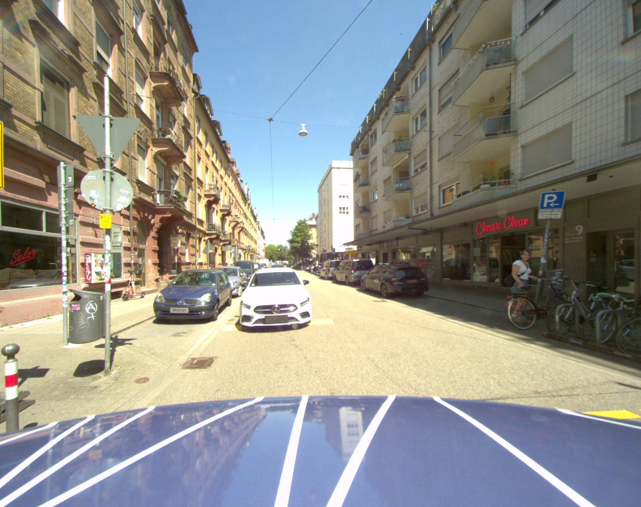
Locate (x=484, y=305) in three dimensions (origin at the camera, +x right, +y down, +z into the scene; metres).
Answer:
(5.76, 1.86, 9.33)

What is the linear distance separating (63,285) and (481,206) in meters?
14.7

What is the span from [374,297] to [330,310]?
165 inches

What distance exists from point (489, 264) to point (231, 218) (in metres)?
29.3

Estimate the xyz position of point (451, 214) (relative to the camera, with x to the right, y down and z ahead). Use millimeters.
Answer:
(5925, -1717, 12182)

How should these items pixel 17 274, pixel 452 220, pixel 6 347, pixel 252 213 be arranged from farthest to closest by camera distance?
pixel 252 213 > pixel 452 220 > pixel 17 274 > pixel 6 347

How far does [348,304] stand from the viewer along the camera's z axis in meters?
10.2

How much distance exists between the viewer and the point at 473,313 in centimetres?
834

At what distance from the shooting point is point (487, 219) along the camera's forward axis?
12.5 m

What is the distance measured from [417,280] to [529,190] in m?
5.27

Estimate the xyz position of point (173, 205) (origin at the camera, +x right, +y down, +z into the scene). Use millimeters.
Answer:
(-8793, -2828, 14935)

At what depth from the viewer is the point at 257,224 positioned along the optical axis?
239 feet

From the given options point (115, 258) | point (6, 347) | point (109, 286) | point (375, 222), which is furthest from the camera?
point (375, 222)

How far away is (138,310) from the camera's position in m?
8.46

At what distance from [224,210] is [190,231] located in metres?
11.9

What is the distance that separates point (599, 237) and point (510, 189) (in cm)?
308

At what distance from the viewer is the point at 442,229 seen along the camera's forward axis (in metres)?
16.0

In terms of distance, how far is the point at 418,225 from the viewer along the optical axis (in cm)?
1494

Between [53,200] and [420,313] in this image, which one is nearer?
[53,200]

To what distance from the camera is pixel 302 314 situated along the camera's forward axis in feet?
19.0

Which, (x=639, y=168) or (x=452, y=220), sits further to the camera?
(x=452, y=220)

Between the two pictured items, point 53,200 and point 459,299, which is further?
point 459,299

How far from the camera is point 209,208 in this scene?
78.0 feet
